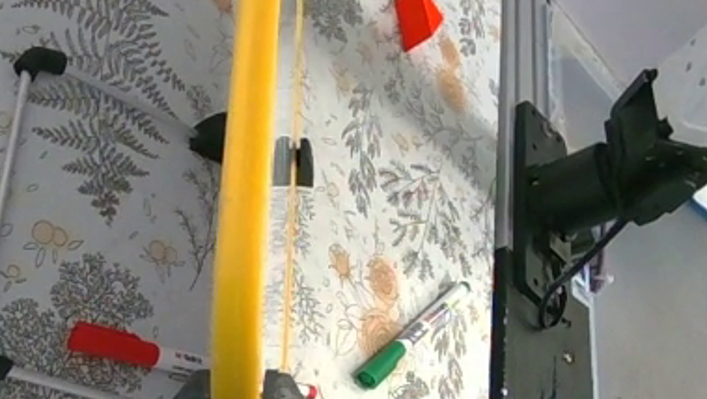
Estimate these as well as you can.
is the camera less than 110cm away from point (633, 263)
Yes

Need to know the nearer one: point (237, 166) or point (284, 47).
Point (237, 166)

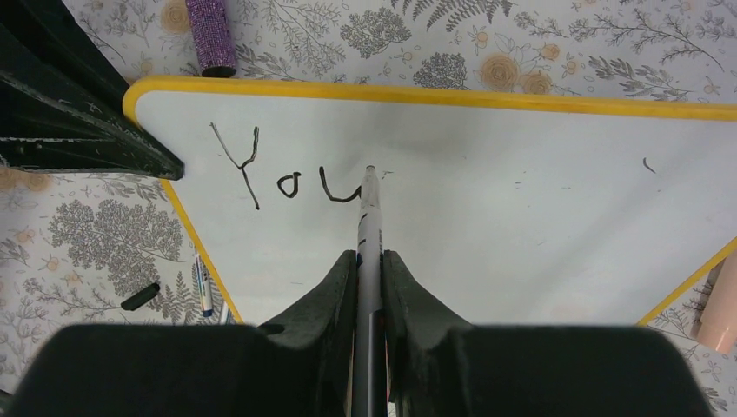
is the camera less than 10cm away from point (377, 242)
No

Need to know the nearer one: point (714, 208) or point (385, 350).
Point (385, 350)

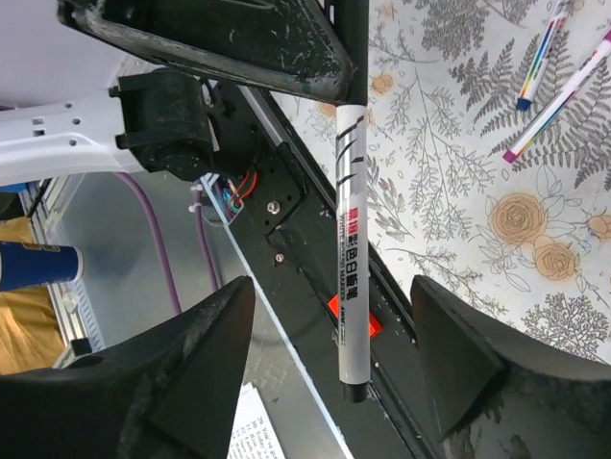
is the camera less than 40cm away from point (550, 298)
Yes

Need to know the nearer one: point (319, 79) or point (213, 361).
Point (213, 361)

